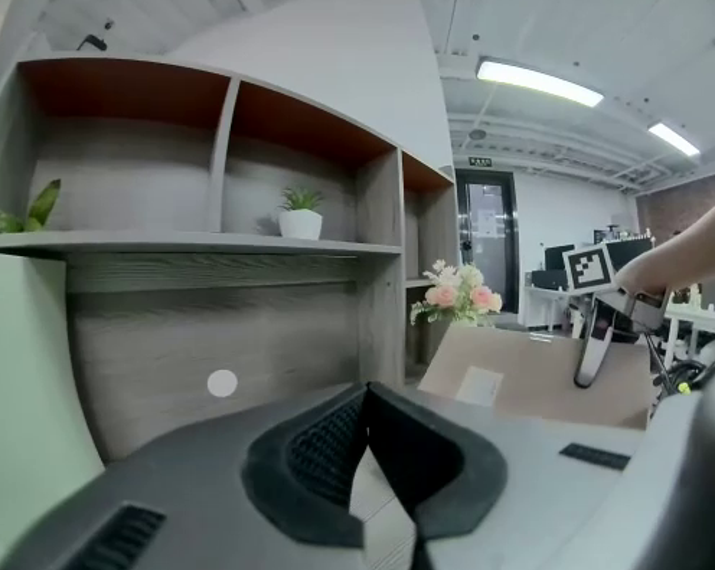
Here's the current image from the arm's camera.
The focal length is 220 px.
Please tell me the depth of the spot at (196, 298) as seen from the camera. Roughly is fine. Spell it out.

twenty-nine centimetres

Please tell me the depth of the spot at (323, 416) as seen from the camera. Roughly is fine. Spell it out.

seven centimetres

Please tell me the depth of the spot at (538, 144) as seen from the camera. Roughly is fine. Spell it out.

two hundred twenty-four centimetres

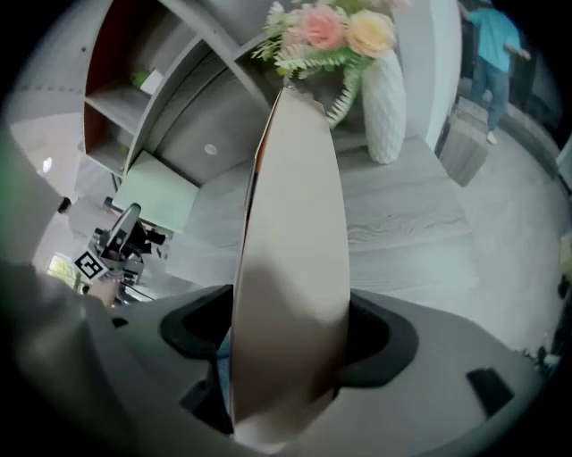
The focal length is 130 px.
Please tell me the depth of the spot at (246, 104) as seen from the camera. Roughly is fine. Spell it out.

twenty-nine centimetres

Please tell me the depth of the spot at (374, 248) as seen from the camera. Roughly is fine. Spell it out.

twenty centimetres

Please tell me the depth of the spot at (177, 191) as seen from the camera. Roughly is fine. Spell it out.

fifty-one centimetres

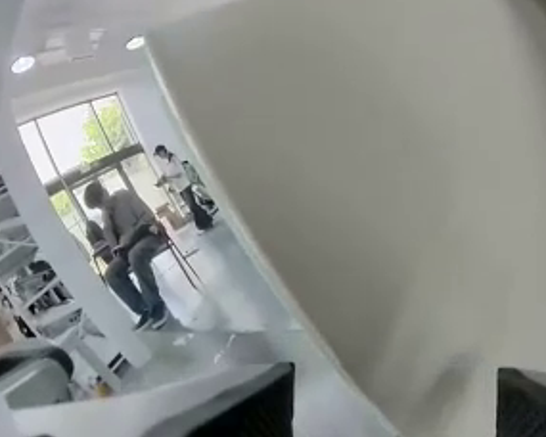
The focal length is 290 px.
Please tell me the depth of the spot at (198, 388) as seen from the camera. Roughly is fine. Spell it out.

seven centimetres

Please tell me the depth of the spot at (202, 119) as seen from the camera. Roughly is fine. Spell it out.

eight centimetres

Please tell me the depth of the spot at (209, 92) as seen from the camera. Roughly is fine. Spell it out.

eight centimetres

